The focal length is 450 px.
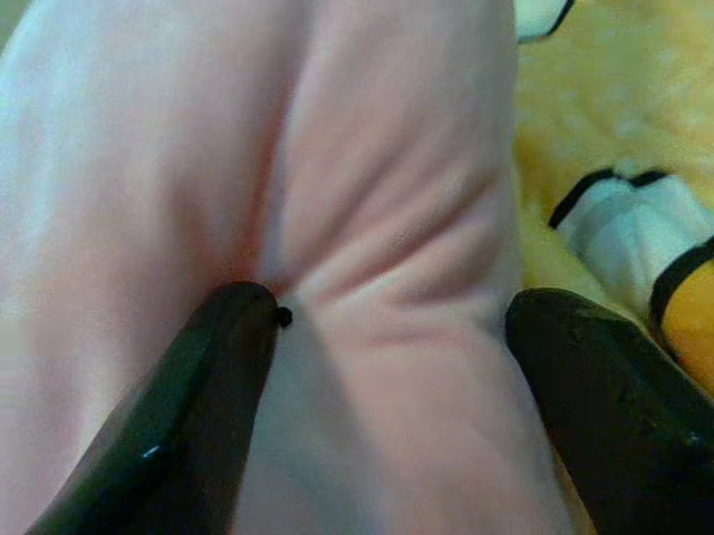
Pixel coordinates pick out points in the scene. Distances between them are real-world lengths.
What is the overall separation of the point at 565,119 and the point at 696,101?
5.7cm

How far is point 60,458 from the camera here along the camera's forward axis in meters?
0.08

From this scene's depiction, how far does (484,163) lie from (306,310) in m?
0.05

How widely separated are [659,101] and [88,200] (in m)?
0.25

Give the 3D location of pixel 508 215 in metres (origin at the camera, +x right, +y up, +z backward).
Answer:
(0.034, 0.011, -0.102)

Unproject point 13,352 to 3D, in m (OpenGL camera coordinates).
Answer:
(-0.066, -0.017, -0.085)

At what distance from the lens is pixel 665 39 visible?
24.1 centimetres

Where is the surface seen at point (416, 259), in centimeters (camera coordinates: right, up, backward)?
(1.2, 0.1, -9.7)

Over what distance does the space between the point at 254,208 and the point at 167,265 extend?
0.02 m

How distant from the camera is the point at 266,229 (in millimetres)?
99

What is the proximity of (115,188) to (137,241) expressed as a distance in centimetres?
1.2

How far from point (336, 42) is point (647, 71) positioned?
0.717ft

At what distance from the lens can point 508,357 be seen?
0.10 meters

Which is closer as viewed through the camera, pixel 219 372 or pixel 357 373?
pixel 219 372

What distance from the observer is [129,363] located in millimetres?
83

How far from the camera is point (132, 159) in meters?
0.09

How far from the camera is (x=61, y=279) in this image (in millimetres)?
85

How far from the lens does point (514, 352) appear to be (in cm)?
10.1

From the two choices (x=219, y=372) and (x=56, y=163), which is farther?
(x=56, y=163)

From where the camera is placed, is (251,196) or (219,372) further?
(251,196)

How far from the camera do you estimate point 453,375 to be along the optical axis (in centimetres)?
9.0
